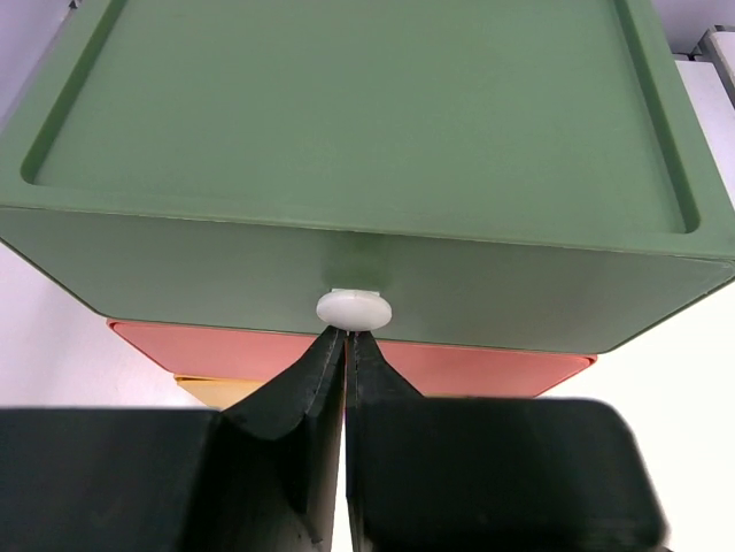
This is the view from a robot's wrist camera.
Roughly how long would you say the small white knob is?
2.1 cm.
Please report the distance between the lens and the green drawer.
11.4 cm.
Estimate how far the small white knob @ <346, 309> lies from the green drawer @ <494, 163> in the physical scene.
5.4 cm.
